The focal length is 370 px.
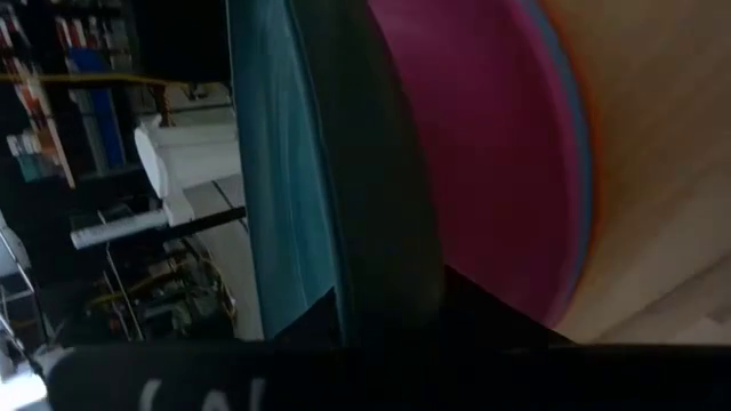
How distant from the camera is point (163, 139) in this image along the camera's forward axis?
2244 millimetres

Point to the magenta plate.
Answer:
(491,148)

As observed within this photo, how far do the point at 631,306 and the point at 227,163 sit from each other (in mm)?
2545

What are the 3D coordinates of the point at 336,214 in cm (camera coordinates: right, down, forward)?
(-0.5, 0.1, 6.2)

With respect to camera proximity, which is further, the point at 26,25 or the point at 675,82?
the point at 26,25

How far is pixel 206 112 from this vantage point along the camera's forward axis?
259.6 centimetres

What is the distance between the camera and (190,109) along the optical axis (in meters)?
2.57

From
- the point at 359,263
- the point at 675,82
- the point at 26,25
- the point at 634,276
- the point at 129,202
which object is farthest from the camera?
the point at 129,202

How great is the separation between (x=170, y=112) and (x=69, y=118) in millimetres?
1267

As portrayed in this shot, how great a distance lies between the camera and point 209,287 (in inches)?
149.30

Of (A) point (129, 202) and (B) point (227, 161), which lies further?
(A) point (129, 202)

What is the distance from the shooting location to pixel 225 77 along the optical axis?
6.594 ft

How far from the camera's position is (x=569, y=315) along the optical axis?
7.82 inches

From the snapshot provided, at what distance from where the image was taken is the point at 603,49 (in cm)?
11.7

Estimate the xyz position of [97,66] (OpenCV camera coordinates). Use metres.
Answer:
(-1.924, -1.012, 2.601)

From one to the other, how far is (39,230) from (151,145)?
86.70 inches

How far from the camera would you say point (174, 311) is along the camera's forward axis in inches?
142.20
